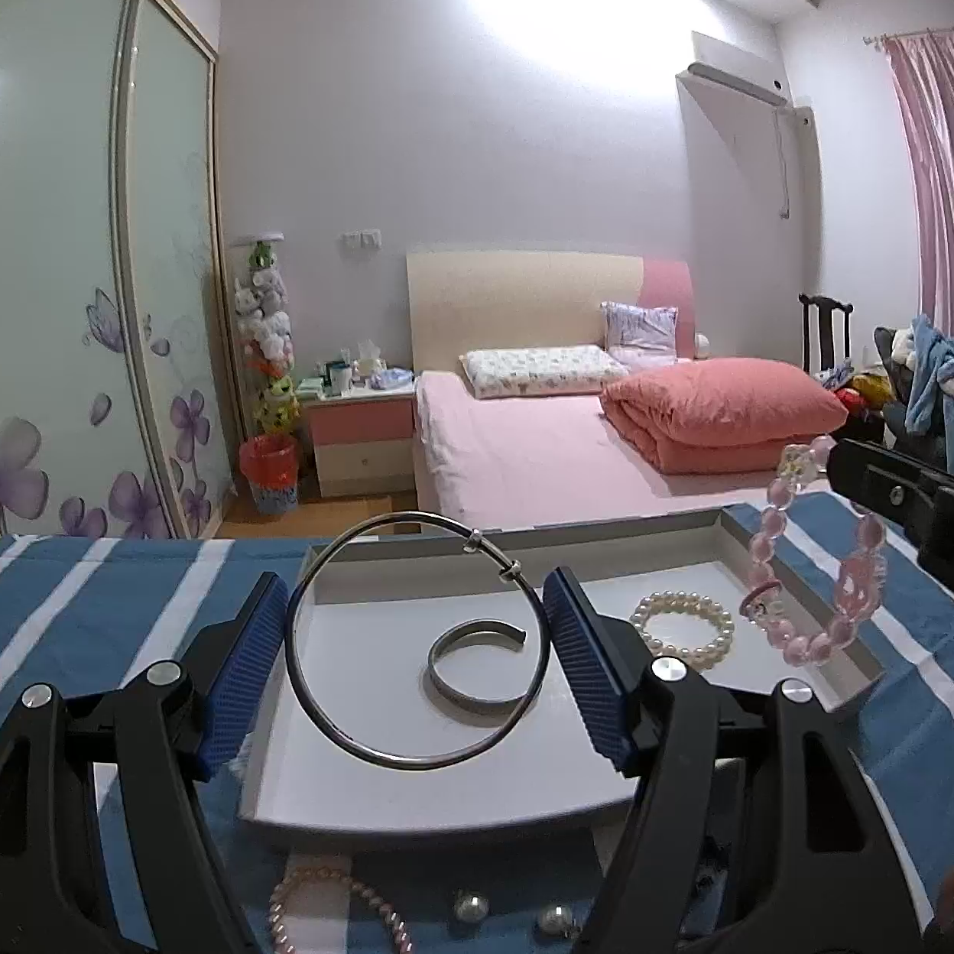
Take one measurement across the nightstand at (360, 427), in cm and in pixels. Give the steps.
Real span ≈ 45.7 cm
Endpoints: (358, 389), (366, 494)
Span in pixels = √((366 - 358)² + (494 - 389)²) = 105 px
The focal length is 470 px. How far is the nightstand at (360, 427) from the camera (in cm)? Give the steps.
Depth = focal length × real span / span in pixels = 470 × 45.7 / 105 = 204.6 cm
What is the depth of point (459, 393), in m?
1.835
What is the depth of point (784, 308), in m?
2.136
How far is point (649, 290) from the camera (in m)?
2.018
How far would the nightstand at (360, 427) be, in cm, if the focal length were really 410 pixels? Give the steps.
Depth = focal length × real span / span in pixels = 410 × 45.7 / 105 = 178.4 cm
